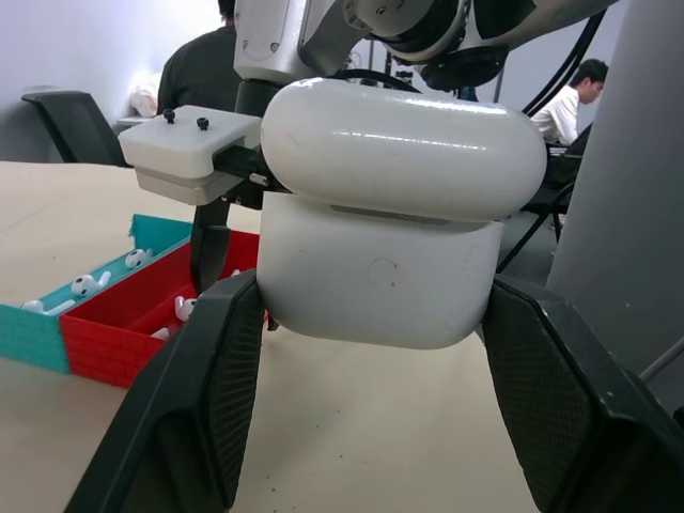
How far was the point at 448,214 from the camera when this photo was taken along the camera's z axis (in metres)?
0.08

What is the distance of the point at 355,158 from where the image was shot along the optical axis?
72mm

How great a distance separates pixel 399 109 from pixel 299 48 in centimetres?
18.2

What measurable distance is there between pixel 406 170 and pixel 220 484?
0.06 m

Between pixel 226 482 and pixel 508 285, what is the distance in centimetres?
6.4

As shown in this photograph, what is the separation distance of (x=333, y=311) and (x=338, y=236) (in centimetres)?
1.6

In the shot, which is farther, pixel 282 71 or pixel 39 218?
pixel 39 218

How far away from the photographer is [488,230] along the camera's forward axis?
82 millimetres

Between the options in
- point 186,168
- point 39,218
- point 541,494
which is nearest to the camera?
point 541,494

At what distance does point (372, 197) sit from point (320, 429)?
6.84 inches

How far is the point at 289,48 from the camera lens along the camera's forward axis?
0.23m

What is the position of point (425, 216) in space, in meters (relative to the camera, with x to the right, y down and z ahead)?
(0.016, -0.008, 0.080)

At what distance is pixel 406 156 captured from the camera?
2.83 inches

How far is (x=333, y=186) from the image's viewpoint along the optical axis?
75 millimetres

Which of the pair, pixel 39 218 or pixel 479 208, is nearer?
pixel 479 208

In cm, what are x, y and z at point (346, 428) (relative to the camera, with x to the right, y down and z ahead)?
(0.3, 8.9, 21.9)

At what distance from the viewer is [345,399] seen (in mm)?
239

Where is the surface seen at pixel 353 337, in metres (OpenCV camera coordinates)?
(0.003, 0.017, 0.089)

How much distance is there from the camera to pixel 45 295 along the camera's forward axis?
28.8 centimetres

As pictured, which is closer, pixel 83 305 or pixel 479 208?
pixel 479 208

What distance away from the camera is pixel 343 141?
0.237 ft

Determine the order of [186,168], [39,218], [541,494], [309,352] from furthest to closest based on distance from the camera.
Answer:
[39,218]
[309,352]
[186,168]
[541,494]

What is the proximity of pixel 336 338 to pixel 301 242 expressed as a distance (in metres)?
0.02
